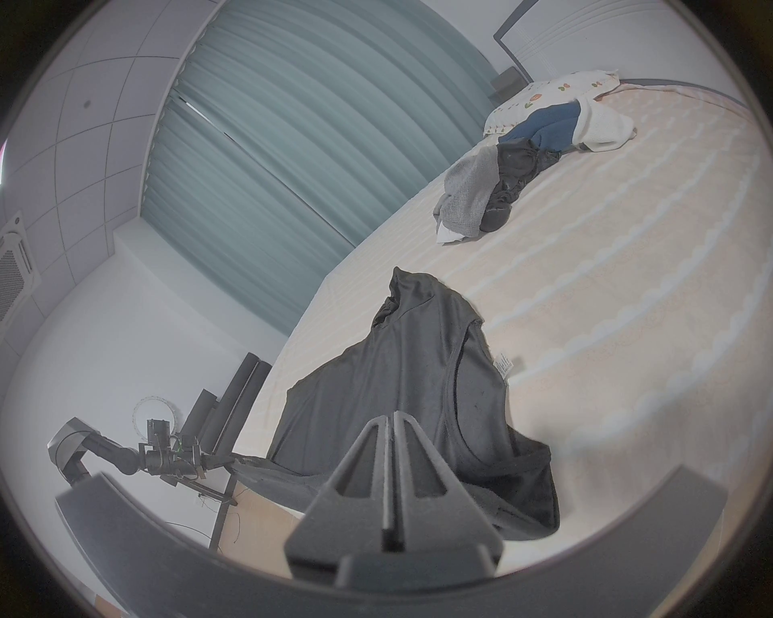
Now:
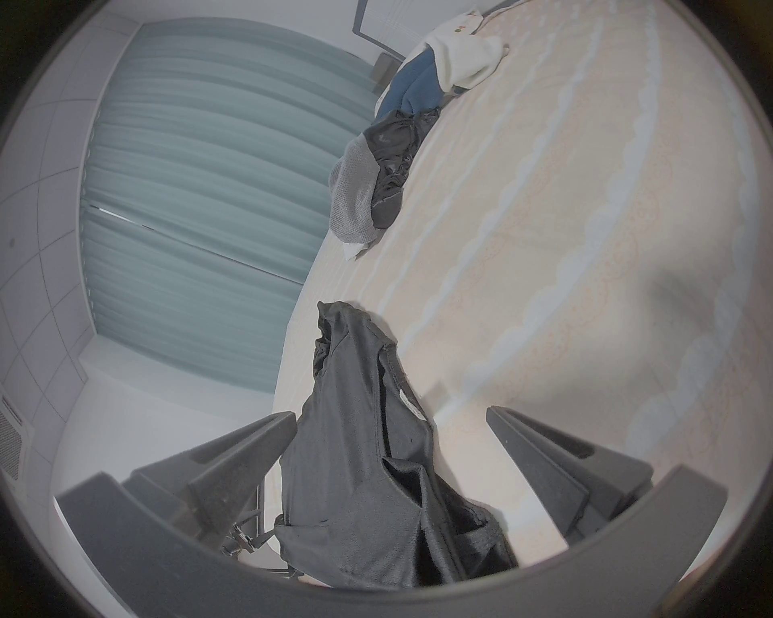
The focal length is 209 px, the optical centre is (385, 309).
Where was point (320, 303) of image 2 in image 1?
[397, 269]
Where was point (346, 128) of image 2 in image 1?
[453, 121]
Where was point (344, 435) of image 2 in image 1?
[405, 380]
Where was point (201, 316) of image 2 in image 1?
[248, 238]
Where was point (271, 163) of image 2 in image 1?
[372, 125]
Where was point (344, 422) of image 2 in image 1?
[407, 370]
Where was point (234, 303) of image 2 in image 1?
[284, 238]
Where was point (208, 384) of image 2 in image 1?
[228, 300]
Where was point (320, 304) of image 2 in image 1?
[397, 270]
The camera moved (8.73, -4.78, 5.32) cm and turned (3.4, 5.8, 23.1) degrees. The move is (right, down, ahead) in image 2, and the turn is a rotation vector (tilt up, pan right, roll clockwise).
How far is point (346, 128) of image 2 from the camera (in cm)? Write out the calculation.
Same point in image 1: (453, 121)
Lens distortion: too large to triangulate
Estimated depth ≈ 115.0 cm
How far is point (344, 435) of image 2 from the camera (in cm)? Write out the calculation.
Same point in image 1: (405, 380)
Lens distortion: too large to triangulate
Estimated depth ≈ 22.2 cm
